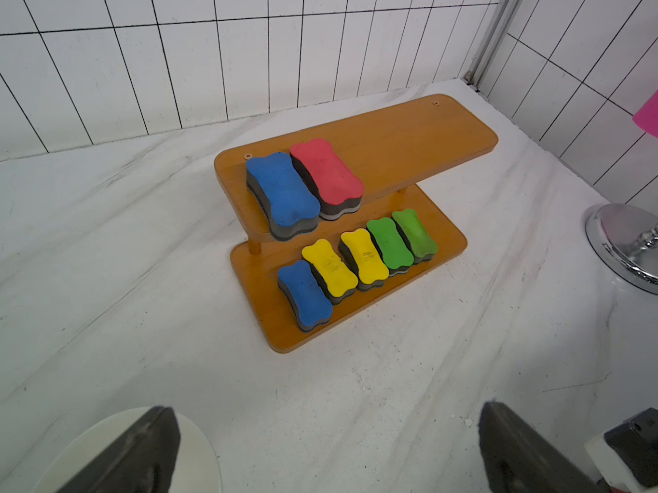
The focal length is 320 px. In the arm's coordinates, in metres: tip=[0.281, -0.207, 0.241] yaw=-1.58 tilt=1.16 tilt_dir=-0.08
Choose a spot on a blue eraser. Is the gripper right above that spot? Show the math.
Blue eraser: pixel (313, 309)
Where the gripper would land: (277, 482)
Offset right in the picture: about 0.026 m
Offset up in the picture: about 0.132 m
Picture right, in the arm's axes = (cos(yaw), sin(yaw)) = (cos(-1.58), sin(-1.58)) = (-0.009, -1.000)
Picture up, in the arm's axes = (-sin(yaw), cos(yaw)) = (1.000, -0.009)
Move = offset right * picture right + offset up * picture up = 0.026 * (-0.009, -1.000) + 0.132 * (1.000, -0.009) = (0.132, -0.027) m
Target = tip + move = (0.281, -0.207) + (0.132, -0.027) = (0.413, -0.234) m
Length of the move = sqrt(0.132^2 + (-0.027)^2) = 0.135 m
Lined up (within 0.02 m)? 0.135 >= 0.02, so no
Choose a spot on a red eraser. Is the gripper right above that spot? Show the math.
Red eraser: pixel (336, 186)
Where the gripper would land: (277, 482)
Offset right in the picture: about 0.025 m
Offset up in the picture: about 0.161 m
Picture right, in the arm's axes = (cos(yaw), sin(yaw)) = (cos(-1.58), sin(-1.58)) = (-0.009, -1.000)
Picture up, in the arm's axes = (-sin(yaw), cos(yaw)) = (1.000, -0.009)
Move = offset right * picture right + offset up * picture up = 0.025 * (-0.009, -1.000) + 0.161 * (1.000, -0.009) = (0.161, -0.026) m
Target = tip + move = (0.281, -0.207) + (0.161, -0.026) = (0.442, -0.233) m
Length of the move = sqrt(0.161^2 + (-0.026)^2) = 0.163 m
Lined up (within 0.02 m)? 0.163 >= 0.02, so no
